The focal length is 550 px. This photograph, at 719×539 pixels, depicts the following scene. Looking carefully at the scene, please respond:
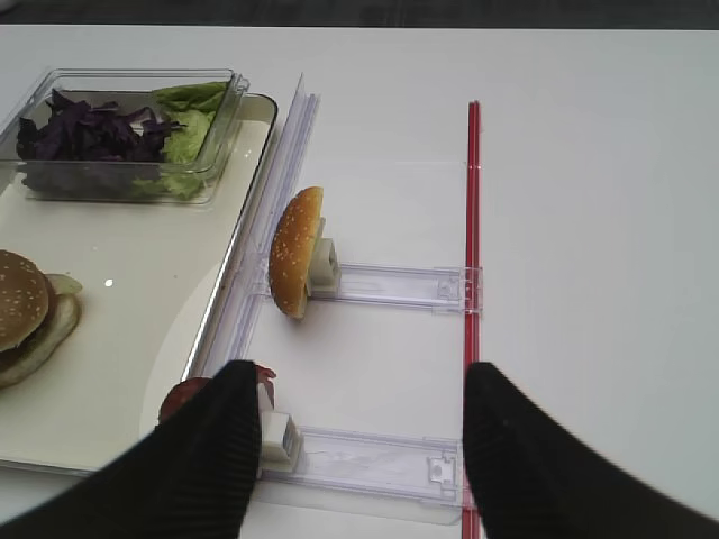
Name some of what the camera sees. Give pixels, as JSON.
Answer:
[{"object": "meat patties", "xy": [180, 395]}]

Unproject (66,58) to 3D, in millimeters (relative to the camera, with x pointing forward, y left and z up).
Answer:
(644, 344, 226)

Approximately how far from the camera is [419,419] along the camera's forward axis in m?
0.354

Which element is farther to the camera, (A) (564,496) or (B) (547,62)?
(B) (547,62)

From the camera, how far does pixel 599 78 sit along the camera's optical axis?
0.564m

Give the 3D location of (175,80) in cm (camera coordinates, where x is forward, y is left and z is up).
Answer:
(53.1, 18.0, 16.6)

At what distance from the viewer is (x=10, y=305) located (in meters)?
0.354

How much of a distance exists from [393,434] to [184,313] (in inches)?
7.10

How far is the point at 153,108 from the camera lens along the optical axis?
0.542 metres

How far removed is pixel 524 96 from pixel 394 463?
1.265ft

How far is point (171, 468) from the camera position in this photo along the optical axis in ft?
0.253

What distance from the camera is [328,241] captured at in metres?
0.393

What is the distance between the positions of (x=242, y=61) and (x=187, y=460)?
23.85 inches

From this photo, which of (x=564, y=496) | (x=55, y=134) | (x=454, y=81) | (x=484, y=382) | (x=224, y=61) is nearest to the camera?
(x=564, y=496)

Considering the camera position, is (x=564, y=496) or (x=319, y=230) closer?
(x=564, y=496)

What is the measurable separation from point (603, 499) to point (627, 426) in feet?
1.032

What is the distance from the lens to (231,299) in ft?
1.368

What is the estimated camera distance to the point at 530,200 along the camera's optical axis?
1.526 feet
